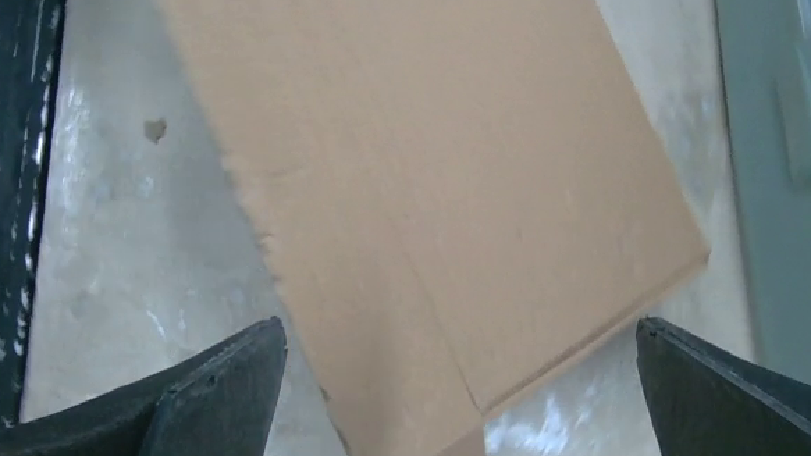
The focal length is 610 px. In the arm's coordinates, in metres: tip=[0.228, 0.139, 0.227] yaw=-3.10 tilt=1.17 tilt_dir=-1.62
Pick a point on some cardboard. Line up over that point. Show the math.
Cardboard: pixel (447, 163)
Going straight down, the gripper lands at: (405, 357)
Error right in the image ≈ 0.017 m
Error up in the image ≈ 0.090 m
Image right, in the arm's axes = (cos(yaw), sin(yaw)) = (cos(-3.10), sin(-3.10)) = (-0.999, -0.042)
Image up, in the arm's axes = (-sin(yaw), cos(yaw)) = (0.042, -0.999)
Move = error right × image right + error up × image up = 0.017 × (-0.999, -0.042) + 0.090 × (0.042, -0.999) = (-0.013, -0.091) m
New position = tip + move = (0.228, 0.139) + (-0.013, -0.091) = (0.215, 0.048) m
Length of the move = √((-0.013)² + (-0.091)²) = 0.092 m
Lined up to begin with (within 0.02 m)? 0.092 ≥ 0.02, so no
